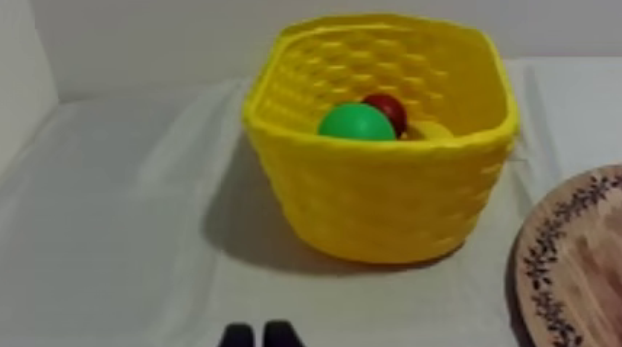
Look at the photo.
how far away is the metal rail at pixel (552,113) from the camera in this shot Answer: I can't tell, because I don't see any metal rail.
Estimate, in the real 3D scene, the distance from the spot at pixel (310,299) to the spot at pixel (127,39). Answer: ~480 mm
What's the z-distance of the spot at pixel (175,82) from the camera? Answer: ~720 mm
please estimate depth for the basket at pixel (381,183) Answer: ~335 mm
